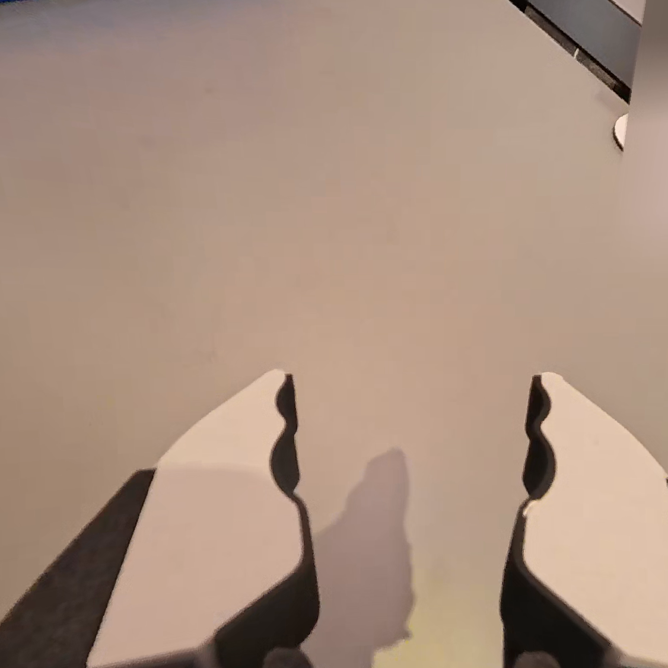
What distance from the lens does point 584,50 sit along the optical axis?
17.86 inches

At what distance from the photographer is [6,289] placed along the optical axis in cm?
28.9

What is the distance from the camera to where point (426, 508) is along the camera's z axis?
22.7 cm

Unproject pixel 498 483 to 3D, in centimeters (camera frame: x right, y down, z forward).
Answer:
(8.9, 8.0, 23.4)

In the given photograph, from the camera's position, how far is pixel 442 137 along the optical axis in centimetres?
37.6

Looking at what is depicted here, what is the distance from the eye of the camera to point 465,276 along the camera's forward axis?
1.006ft

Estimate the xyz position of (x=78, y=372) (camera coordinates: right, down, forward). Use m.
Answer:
(-0.123, 0.023, 0.264)

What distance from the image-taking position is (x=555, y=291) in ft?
0.995

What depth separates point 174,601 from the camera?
0.217 feet

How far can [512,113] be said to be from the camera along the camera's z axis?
1.303 ft

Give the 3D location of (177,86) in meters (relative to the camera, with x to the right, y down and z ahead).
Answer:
(-0.099, -0.163, 0.383)

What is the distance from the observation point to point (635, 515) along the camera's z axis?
0.228ft
